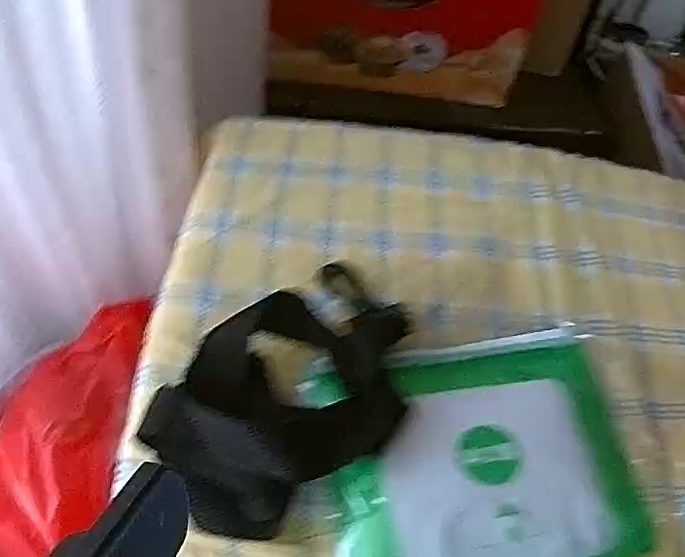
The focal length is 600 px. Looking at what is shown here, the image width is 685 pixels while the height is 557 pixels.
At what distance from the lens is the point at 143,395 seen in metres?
0.266

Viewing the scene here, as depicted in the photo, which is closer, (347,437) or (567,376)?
(347,437)

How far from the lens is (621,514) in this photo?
0.231 meters

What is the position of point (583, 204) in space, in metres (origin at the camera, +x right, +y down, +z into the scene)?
(0.148, -0.047, 0.352)

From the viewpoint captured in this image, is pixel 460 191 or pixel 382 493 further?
pixel 460 191

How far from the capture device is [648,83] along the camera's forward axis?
67.9cm

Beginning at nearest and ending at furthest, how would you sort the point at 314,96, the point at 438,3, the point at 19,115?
the point at 19,115 → the point at 438,3 → the point at 314,96

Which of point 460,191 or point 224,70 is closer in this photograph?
point 460,191

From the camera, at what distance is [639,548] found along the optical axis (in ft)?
0.731

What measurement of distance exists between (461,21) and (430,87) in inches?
3.68

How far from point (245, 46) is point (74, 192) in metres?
0.205

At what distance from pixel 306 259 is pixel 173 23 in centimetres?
14.9

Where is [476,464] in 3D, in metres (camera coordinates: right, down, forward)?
(0.055, 0.078, 0.240)

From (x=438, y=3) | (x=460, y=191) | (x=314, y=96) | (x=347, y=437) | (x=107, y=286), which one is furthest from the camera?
(x=314, y=96)

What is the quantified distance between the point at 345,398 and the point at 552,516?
3.94 inches

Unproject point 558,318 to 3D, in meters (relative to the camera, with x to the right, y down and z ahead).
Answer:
(0.113, 0.021, 0.302)

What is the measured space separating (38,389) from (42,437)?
0.040m

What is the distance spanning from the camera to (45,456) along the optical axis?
33.4cm

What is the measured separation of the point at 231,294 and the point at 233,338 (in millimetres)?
50

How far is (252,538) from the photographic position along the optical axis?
0.734 ft

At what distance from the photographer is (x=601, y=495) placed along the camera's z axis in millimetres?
235

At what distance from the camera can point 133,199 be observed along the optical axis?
383 mm

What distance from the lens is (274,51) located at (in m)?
0.640
